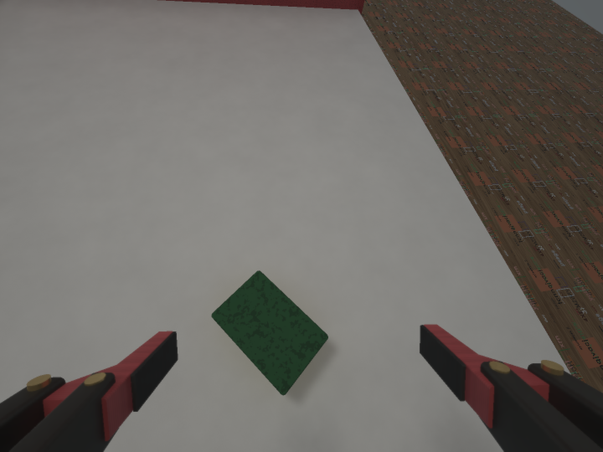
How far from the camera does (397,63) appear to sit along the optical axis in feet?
7.548

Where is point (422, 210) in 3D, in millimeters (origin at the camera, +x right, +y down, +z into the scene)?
(163, -21, 327)

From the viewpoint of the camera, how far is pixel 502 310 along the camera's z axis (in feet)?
0.880

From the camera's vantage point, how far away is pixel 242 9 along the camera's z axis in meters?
0.574

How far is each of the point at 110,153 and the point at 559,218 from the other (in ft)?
7.301

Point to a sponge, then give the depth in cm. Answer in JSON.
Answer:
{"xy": [270, 331], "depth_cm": 21.0}

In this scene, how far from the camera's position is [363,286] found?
26.7 cm

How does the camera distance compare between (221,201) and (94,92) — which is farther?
(94,92)

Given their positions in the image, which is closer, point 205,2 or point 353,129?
point 353,129

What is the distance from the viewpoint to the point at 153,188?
306 mm

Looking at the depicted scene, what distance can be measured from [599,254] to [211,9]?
2227mm

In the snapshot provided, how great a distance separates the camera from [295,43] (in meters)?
0.516

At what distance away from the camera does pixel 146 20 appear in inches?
20.06

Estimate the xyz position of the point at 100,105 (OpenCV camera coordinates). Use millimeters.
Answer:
(-307, -184, 371)

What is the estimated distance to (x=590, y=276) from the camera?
1.339 m

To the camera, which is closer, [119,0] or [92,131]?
[92,131]

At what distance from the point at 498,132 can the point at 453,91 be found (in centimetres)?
55.1

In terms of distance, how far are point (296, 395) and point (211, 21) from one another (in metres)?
0.705
